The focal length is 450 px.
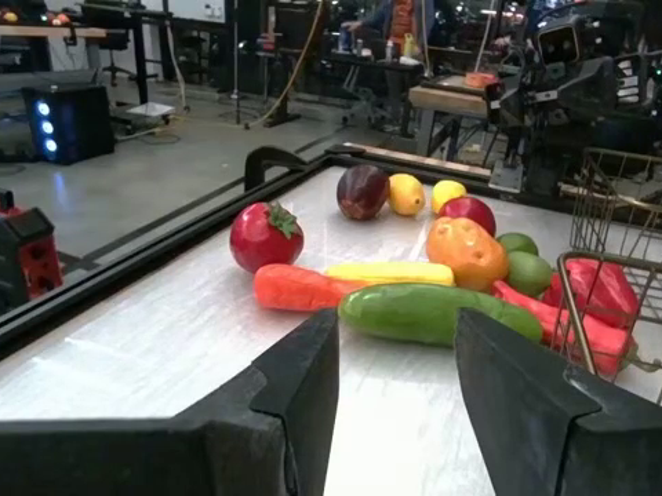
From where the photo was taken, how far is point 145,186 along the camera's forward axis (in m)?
2.804

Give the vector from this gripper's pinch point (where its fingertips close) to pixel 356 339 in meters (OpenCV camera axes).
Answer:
(0.005, 0.055, 0.256)

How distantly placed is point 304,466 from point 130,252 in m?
0.414

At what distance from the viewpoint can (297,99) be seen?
15.574 feet

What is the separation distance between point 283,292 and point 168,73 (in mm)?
5120

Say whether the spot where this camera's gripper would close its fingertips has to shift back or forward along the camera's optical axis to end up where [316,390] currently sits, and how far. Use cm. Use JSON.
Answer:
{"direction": "back", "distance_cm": 3.3}

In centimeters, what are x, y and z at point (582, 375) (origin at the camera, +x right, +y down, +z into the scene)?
(4.0, 2.0, 6.8)

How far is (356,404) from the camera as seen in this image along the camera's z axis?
301mm

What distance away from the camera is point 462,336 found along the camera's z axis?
9.6cm

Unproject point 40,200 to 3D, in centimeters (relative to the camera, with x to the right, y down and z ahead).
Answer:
(-157.8, -25.8, 250.8)

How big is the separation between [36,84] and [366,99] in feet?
8.434

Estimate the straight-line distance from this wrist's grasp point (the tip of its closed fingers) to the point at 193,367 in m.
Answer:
0.256

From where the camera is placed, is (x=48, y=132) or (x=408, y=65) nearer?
(x=48, y=132)

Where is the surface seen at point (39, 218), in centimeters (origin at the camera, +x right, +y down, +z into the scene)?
(-97.2, -9.9, 153.8)

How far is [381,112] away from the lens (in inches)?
166.73

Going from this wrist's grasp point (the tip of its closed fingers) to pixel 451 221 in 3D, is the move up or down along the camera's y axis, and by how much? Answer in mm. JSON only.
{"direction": "up", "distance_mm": 47}

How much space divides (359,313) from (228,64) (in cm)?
466.0

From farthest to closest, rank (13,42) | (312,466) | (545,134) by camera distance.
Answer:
(13,42) → (545,134) → (312,466)

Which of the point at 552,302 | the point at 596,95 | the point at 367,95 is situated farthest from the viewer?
the point at 367,95

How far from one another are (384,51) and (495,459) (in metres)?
3.695

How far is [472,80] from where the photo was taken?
2.116m

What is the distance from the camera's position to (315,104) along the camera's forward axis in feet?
15.478

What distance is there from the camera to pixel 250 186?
0.737m

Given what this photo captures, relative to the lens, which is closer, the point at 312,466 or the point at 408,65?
the point at 312,466

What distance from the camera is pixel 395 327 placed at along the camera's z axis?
34.6cm

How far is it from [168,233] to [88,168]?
9.611 ft

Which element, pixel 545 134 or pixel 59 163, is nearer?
pixel 545 134
